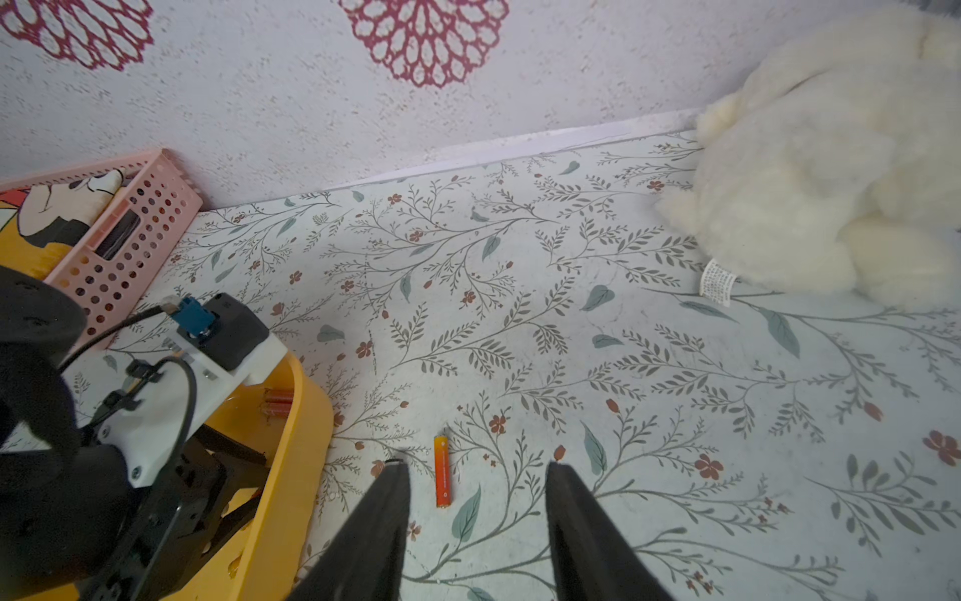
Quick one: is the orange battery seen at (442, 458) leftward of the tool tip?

Yes

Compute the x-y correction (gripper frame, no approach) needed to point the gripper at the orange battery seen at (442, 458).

Left: 26 millimetres and down: 120 millimetres

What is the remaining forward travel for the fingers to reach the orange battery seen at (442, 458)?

106 millimetres

